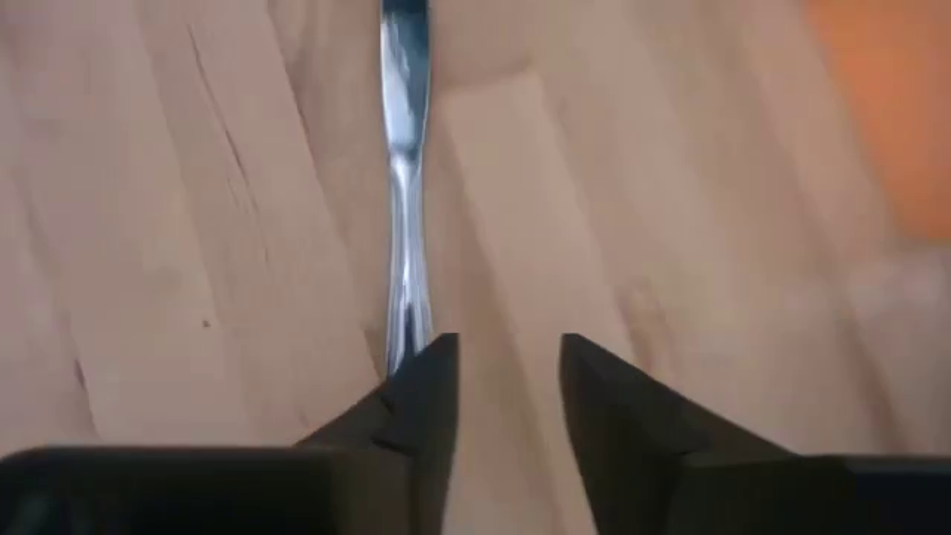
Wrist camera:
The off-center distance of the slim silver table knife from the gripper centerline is 4 centimetres to the left.
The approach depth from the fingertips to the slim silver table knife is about 9 centimetres.
